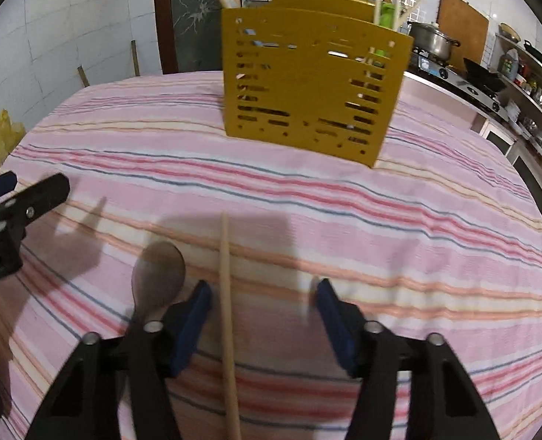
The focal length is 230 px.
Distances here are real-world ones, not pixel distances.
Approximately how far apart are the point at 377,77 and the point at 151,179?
0.20 meters

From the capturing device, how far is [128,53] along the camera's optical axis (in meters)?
1.08

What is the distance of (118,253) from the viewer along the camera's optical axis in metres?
0.12

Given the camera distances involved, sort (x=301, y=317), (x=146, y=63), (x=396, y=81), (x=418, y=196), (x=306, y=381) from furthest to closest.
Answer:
1. (x=146, y=63)
2. (x=418, y=196)
3. (x=396, y=81)
4. (x=301, y=317)
5. (x=306, y=381)

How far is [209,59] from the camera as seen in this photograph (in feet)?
4.09

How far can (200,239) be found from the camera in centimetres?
13.4

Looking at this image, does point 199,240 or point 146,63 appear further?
point 146,63

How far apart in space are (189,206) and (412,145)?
0.822ft

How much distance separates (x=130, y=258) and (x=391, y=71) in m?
0.23

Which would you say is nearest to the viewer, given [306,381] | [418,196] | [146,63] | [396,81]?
[306,381]

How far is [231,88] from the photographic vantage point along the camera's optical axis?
0.17 meters

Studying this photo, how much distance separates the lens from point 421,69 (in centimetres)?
66.9

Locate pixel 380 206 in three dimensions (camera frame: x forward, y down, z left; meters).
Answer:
(0.157, -0.011, -0.082)

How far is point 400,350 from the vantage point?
0.207 ft

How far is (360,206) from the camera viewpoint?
0.15 metres

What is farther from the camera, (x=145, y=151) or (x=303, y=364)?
(x=145, y=151)

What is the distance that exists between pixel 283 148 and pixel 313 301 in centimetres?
13.4

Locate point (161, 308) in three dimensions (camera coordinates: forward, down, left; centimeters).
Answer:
(10.5, 4.7, 5.8)

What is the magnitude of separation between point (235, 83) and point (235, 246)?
0.454 feet

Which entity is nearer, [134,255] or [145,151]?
[134,255]

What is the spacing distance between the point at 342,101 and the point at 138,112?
252 millimetres

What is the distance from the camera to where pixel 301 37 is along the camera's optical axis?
0.418ft

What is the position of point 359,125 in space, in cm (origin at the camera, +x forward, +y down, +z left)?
(17.0, -8.0, -7.5)
